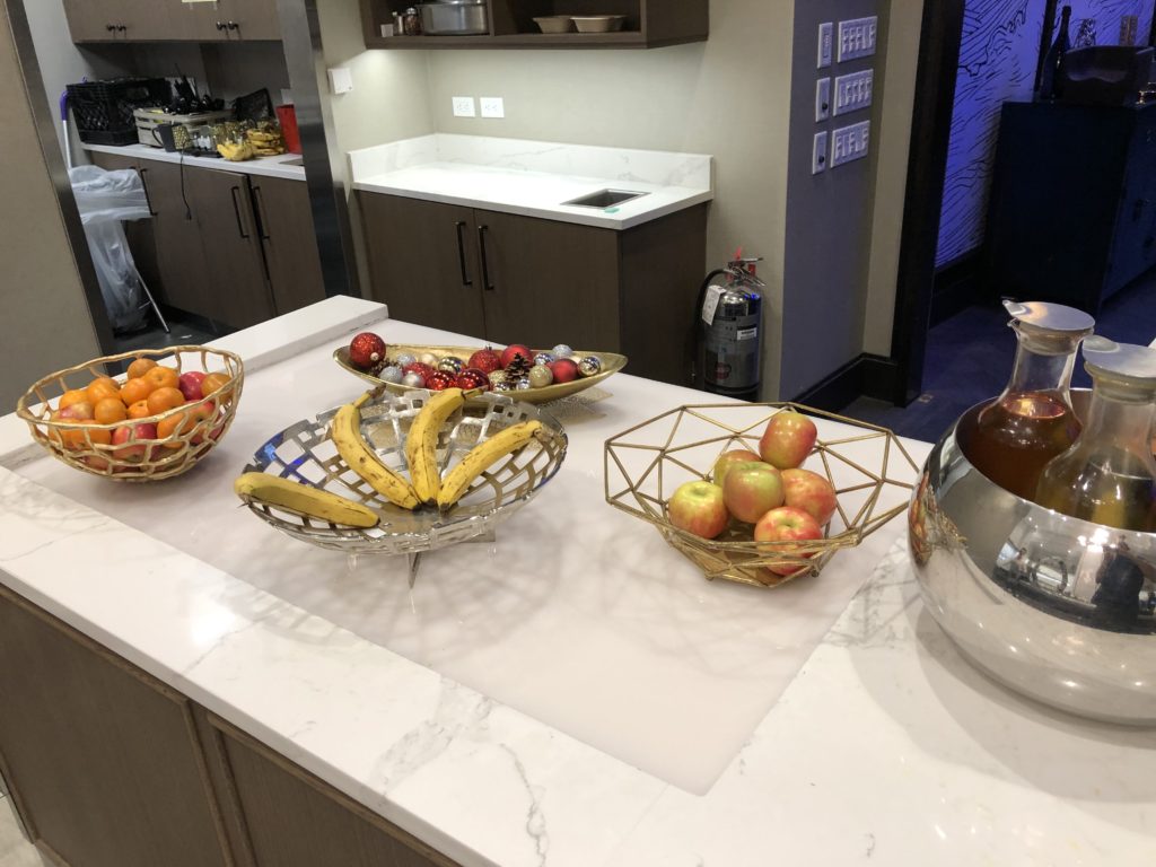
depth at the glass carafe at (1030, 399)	5 ft
